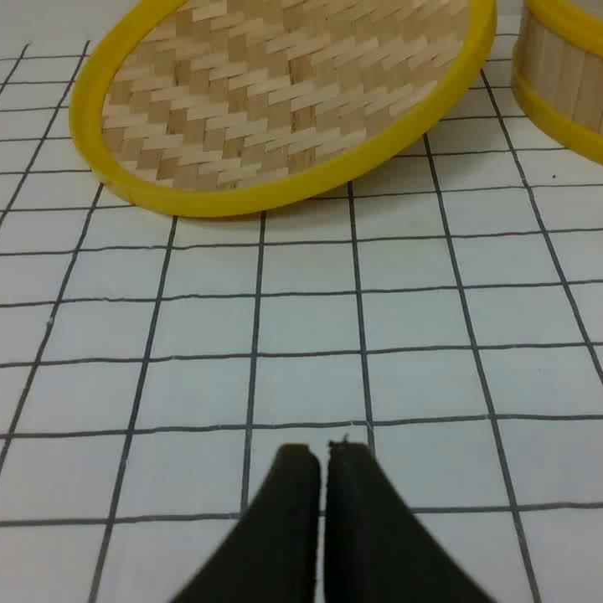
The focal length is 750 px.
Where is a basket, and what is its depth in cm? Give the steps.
Pixel: (249, 99)
Opposite edges: (70, 108), (450, 108)
Size in the image = 450 − 70 = 380 px
Physical size ≈ 20.0 cm
Distance from the camera = focal length × physical size / size in the image = 750 × 20.0 / 380 = 39.5 cm
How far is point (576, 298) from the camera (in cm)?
33.8
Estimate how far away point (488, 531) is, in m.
0.256
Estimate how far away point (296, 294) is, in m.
0.349
